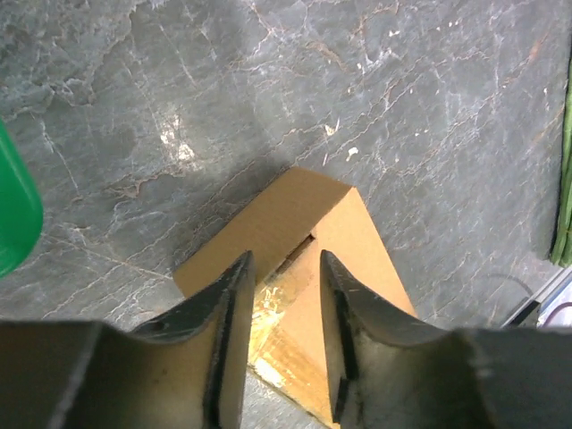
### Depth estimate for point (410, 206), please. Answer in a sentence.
Point (410, 206) appears at a camera distance of 11.1 inches.

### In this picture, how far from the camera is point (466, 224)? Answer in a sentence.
From the lens, point (466, 224) is about 13.6 inches away.

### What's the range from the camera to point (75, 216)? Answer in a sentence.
Point (75, 216) is at a depth of 5.8 inches.

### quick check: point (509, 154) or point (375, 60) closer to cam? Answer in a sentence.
For point (509, 154) versus point (375, 60), closer to the camera is point (375, 60).

